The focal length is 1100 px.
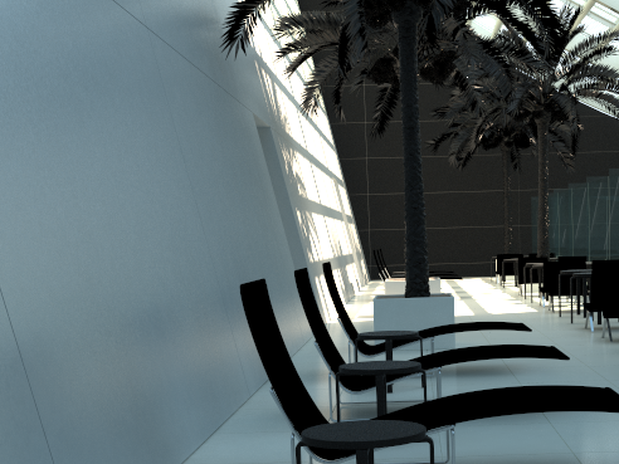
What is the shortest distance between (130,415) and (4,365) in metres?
1.57

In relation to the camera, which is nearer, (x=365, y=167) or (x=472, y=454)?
(x=472, y=454)

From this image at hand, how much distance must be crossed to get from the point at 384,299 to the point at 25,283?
28.3 feet

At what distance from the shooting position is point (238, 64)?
16.0m

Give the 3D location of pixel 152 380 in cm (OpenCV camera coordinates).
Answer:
(-95, 91, 676)

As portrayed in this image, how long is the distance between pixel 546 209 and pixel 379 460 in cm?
2100

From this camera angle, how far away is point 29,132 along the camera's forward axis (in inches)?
230

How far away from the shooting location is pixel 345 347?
1413cm

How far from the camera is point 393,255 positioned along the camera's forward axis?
127 ft

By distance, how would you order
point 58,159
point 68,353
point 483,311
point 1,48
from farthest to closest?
point 483,311
point 58,159
point 1,48
point 68,353

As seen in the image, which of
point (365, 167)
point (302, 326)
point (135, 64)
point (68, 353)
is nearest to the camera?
point (68, 353)

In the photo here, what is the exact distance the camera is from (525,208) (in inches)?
1504

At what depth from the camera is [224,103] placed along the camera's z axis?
13.4 meters

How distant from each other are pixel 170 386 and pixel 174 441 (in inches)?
17.1

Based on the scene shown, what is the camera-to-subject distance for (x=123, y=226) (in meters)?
7.15

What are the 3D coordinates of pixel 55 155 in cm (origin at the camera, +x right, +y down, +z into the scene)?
(-134, -39, 618)

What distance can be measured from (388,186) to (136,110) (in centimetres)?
3041

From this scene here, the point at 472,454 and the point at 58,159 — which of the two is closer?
the point at 58,159

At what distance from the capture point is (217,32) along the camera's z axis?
14583 millimetres

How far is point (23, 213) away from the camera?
17.7 ft

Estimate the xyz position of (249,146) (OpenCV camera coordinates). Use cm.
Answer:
(-75, -108, 1471)

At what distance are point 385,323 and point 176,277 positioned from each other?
5.62m

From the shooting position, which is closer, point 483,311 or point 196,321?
point 196,321
